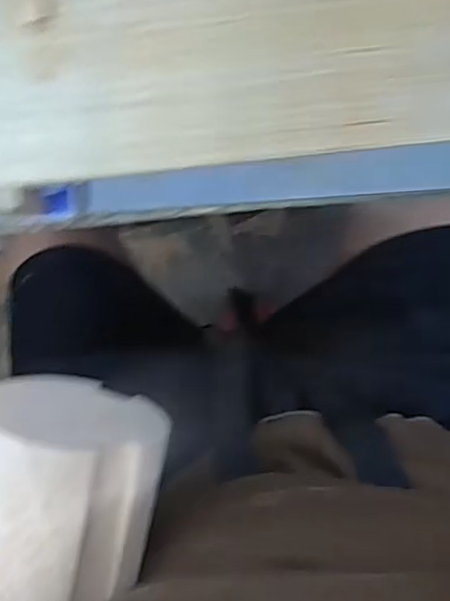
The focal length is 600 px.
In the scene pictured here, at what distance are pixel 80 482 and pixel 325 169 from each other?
214 millimetres

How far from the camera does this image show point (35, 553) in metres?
0.221

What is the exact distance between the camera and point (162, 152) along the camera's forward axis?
31.6 cm

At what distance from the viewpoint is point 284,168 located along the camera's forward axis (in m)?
0.341

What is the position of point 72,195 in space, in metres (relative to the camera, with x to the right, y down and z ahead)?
(-0.088, -0.061, 0.343)

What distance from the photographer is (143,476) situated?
240 mm

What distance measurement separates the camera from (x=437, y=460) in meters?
0.345

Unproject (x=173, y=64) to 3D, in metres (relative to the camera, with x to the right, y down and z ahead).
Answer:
(-0.027, -0.123, 0.311)

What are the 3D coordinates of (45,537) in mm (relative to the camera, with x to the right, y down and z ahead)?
(-66, 87, 221)

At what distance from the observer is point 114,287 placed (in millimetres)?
550

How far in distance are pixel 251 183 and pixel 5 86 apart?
14.2 cm

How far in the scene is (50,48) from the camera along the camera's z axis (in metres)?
0.311

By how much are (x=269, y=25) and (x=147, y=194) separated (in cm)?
11.2

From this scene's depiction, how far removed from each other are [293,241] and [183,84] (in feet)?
2.100

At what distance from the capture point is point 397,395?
1.289ft

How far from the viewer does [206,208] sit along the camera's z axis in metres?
0.388

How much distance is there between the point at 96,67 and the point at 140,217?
0.103 metres
